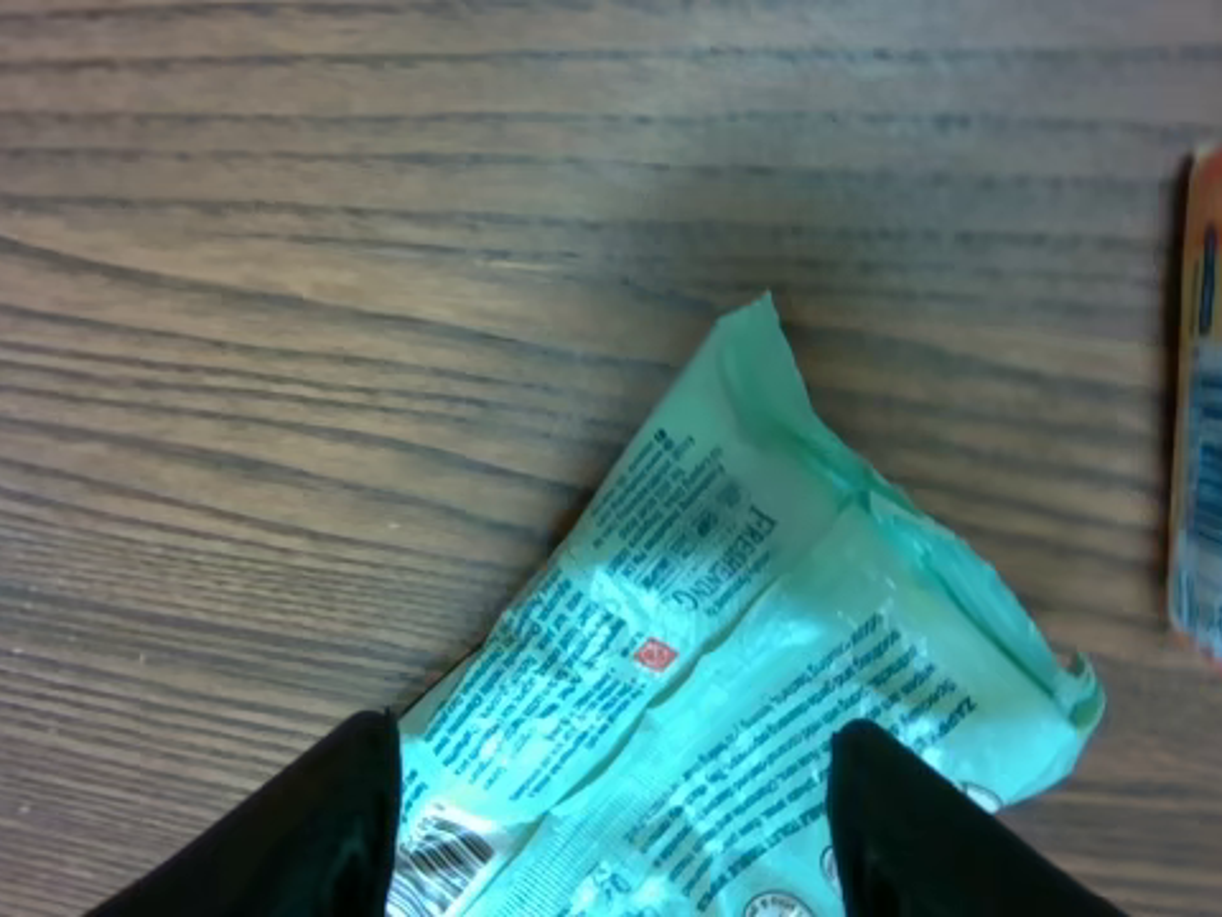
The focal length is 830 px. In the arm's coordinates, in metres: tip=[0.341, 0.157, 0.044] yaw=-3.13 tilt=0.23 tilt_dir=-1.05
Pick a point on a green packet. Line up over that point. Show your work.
Green packet: pixel (757, 607)
Where the gripper would land: (643, 650)
Gap right in the picture ≈ 0.016 m
Gap up in the picture ≈ 0.008 m
Picture right, in the arm's axes = (cos(yaw), sin(yaw)) = (cos(-3.13), sin(-3.13)) = (-1.000, -0.012)
Picture up, in the arm's axes = (-sin(yaw), cos(yaw)) = (0.012, -1.000)
Move = gap right · picture right + gap up · picture up = 0.016 · (-1.000, -0.012) + 0.008 · (0.012, -1.000) = (-0.016, -0.008) m
Goal = tip + move = (0.341, 0.157) + (-0.016, -0.008) = (0.325, 0.149) m
Distance to move = √((-0.016)² + (-0.008)²) = 0.018 m
Lined up already (within 0.02 m)? 0.018 < 0.02, so yes
